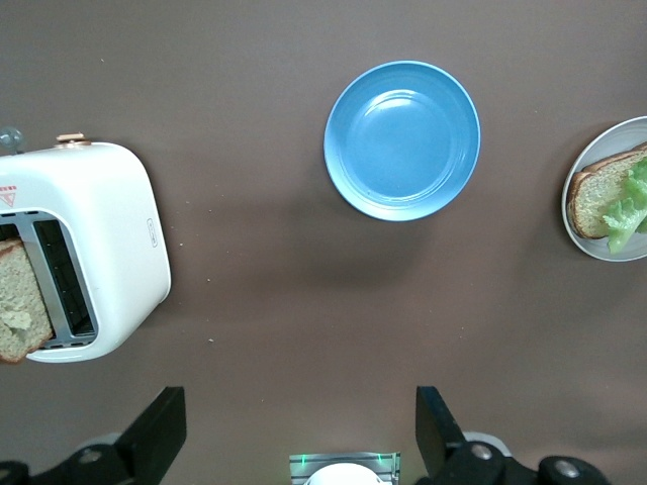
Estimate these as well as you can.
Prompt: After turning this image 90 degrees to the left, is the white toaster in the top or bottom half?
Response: Bottom

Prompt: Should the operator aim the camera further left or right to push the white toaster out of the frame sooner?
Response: Right

